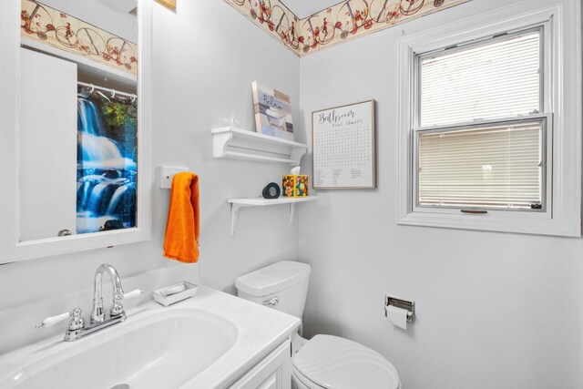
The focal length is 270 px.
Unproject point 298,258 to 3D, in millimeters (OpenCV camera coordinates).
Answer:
(48, 449, 1869)

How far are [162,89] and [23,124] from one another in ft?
1.48

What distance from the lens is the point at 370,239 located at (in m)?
1.58

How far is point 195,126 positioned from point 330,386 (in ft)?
4.12

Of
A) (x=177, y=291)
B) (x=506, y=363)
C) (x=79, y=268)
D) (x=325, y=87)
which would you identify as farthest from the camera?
(x=325, y=87)

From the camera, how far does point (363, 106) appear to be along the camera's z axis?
1.57 m

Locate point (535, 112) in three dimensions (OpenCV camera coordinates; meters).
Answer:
(1.13, -0.38, 1.23)

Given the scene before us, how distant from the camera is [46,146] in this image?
2.54ft

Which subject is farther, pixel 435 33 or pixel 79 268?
pixel 435 33

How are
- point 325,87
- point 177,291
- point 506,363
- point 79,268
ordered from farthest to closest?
point 325,87
point 506,363
point 177,291
point 79,268

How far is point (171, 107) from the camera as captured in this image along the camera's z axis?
1.08 meters

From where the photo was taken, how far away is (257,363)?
0.74 metres

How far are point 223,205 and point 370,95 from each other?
106cm

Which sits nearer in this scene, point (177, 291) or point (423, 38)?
point (177, 291)

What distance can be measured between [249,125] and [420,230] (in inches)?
43.1

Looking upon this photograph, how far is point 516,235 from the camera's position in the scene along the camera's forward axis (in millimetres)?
1218

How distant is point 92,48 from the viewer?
0.87 meters

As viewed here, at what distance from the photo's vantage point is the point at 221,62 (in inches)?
51.6

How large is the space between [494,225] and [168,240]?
1441 millimetres

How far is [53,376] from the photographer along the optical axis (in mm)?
682

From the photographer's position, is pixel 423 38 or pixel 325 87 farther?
pixel 325 87

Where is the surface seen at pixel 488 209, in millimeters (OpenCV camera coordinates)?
(972, 76, 1310)

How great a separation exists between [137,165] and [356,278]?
133 cm
